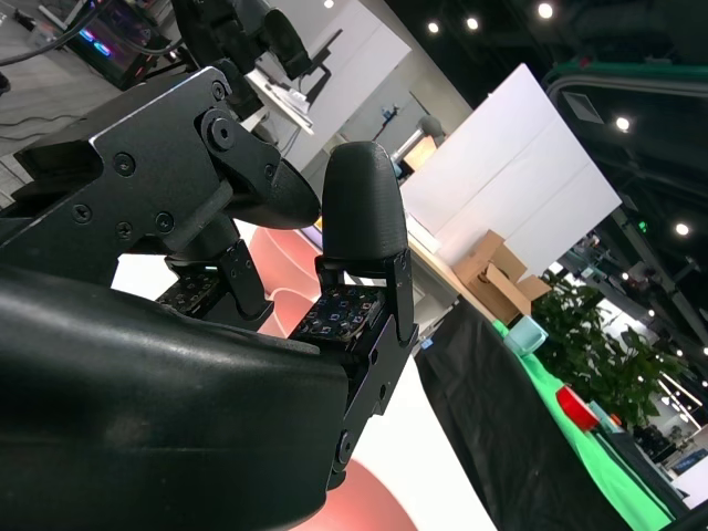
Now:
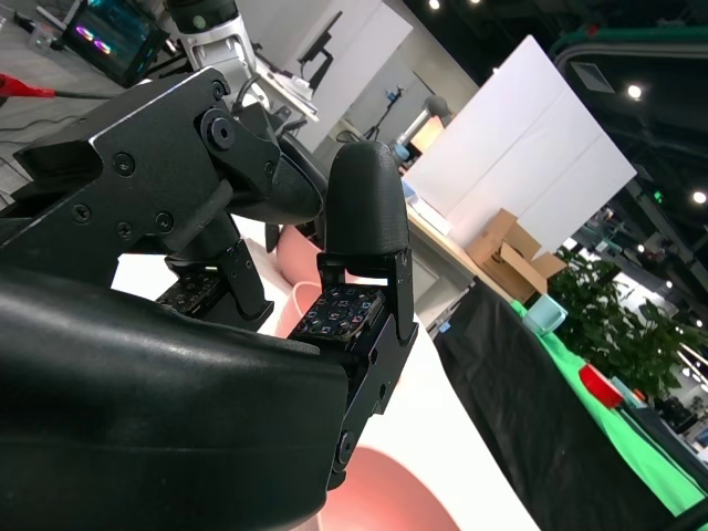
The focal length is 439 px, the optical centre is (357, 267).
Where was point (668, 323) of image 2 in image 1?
[649, 351]
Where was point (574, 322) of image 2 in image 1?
[557, 346]
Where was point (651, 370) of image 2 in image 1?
[630, 396]
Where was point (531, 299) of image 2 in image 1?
[514, 320]
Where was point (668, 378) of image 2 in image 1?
[647, 406]
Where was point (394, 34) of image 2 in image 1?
[392, 54]
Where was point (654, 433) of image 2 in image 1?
[628, 458]
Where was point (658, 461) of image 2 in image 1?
[629, 486]
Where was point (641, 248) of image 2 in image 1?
[625, 276]
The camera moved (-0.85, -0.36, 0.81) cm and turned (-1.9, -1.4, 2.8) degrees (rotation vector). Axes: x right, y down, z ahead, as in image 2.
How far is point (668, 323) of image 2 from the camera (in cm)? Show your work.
In image 1: (649, 351)
Lens distortion: small
Corrected for the turn = (649, 351) rotated by (1.9, 1.4, -2.8) degrees = (667, 323)
Disparity in x = 667 - 668 = -1 px, too small to triangulate
Estimated depth ≈ 351.6 cm
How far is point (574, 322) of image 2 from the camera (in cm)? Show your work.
In image 1: (557, 346)
Lens distortion: small
Corrected for the turn = (557, 346) rotated by (1.9, 1.4, -2.8) degrees = (572, 322)
Disparity in x = 572 - 574 = -2 px, too small to triangulate
Estimated depth ≈ 389.8 cm
